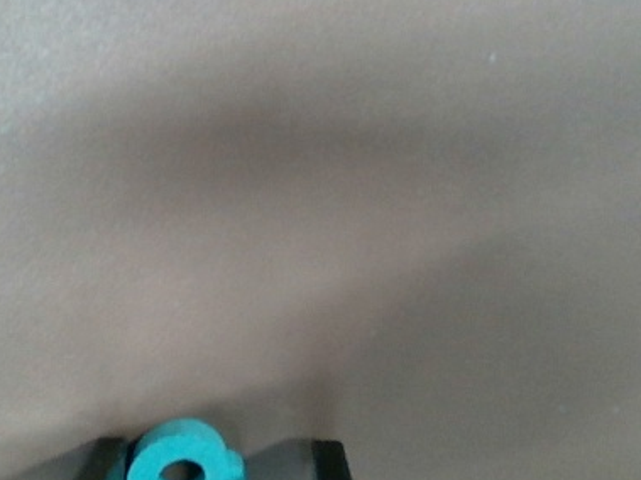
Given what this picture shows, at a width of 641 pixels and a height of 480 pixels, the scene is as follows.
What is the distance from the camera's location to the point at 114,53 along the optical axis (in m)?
0.13

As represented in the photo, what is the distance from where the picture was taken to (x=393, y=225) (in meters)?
0.15

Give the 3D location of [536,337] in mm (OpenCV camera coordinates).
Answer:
(53, 24, 167)

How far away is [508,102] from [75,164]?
0.10 metres

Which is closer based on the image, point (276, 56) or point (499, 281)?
point (276, 56)

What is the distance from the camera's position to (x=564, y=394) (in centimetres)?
17.2

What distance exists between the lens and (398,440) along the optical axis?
0.547 feet

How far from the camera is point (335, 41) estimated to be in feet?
0.46

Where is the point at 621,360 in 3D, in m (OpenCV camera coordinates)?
(0.076, 0.031, 0.173)

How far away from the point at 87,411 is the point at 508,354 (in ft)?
0.34

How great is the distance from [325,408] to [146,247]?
5.9 cm

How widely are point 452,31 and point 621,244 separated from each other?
0.07 m

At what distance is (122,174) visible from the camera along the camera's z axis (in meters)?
0.14

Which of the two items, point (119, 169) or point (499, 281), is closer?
point (119, 169)

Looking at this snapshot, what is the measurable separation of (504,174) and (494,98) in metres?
0.02

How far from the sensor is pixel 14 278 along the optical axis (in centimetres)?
14.0

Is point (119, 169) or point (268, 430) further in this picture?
point (268, 430)

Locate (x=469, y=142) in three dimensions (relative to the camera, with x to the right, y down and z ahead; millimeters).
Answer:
(34, -22, 152)

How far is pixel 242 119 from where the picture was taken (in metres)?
0.14

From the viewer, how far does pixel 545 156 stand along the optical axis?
0.512ft

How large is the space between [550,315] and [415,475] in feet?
0.17
